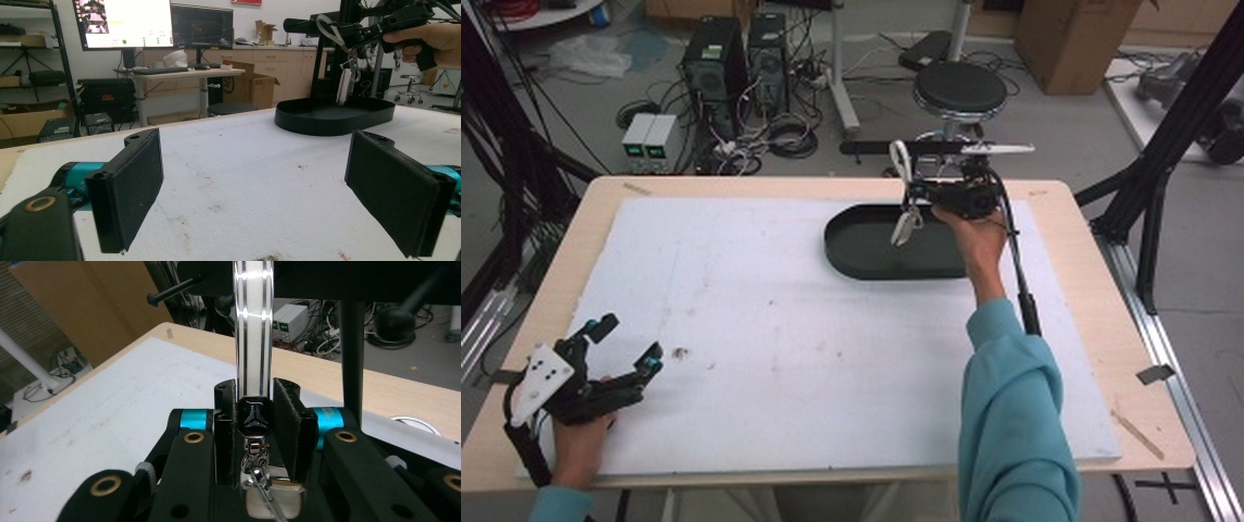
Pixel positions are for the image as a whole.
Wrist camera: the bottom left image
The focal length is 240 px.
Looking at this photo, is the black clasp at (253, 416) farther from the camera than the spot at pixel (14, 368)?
No.
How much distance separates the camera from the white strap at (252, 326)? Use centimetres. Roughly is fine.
9 centimetres.
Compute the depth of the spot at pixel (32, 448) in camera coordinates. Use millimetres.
406 millimetres.
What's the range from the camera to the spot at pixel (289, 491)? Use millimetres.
97 millimetres.
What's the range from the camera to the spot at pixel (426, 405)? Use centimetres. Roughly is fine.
26 centimetres.
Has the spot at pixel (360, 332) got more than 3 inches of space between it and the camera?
Yes.
